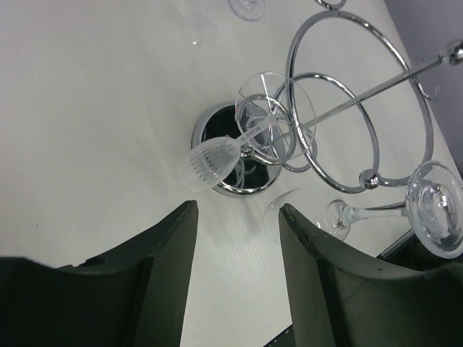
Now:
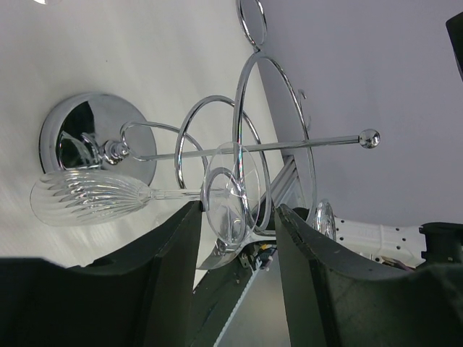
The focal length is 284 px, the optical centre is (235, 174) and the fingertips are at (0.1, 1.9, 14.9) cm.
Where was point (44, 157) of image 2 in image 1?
[193, 148]
